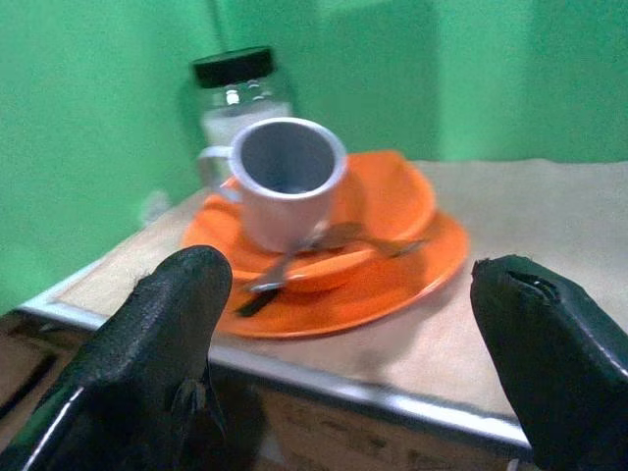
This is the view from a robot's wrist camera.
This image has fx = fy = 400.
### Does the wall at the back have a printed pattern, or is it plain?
It looks like a plain green surface with no printed pattern, just some soft shading.

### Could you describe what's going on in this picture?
A pale mug and some cutlery are stacked with bright orange dishes near the edge of a light-coloured surface, and a clear jar with a black lid stands behind them. The backdrop is green, and two dark gripper fingers reach in from the left and right. The picture is a little blurry.

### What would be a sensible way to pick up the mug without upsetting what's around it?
Grip it by its handle or rim and lift it straight up slowly, so the dishes and cutlery beneath it don't shift.

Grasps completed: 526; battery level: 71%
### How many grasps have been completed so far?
526 grasps

### Is the spot at pixel (577, 348) more remote from the camera than the orange bowl seen at (394, 194)? Reply YES or NO.
NO.

